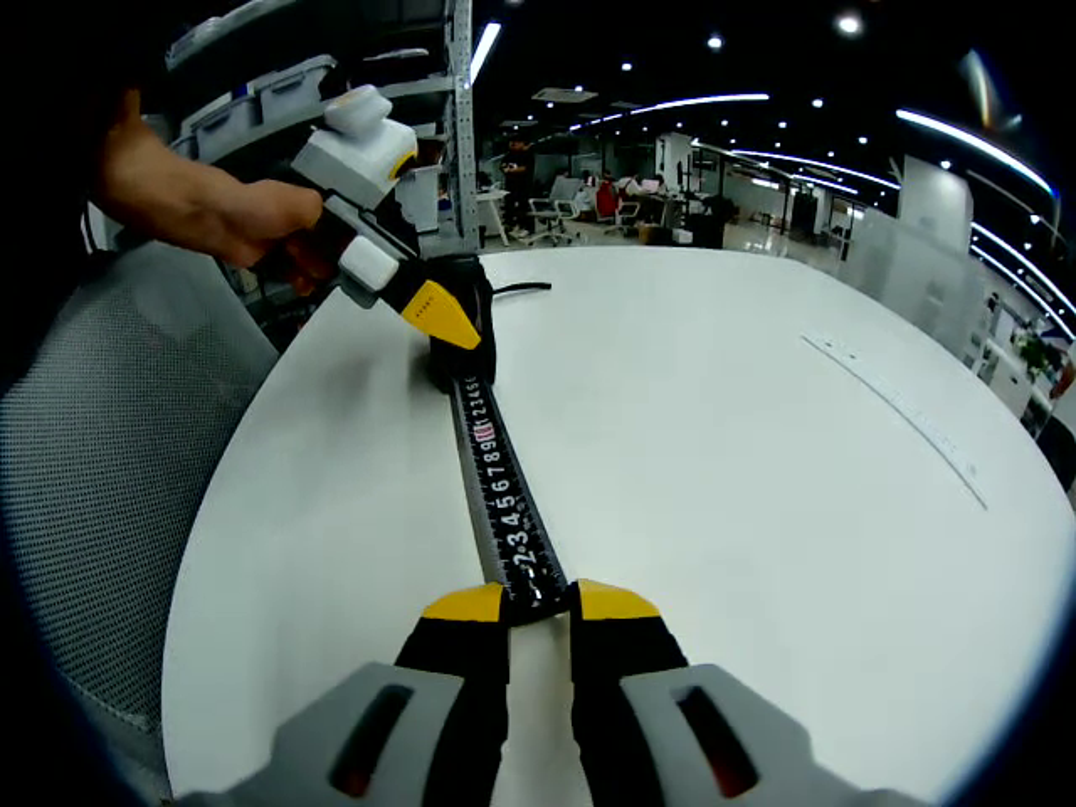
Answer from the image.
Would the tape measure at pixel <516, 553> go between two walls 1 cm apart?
No
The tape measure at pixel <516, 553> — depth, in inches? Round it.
Roughly 5 in
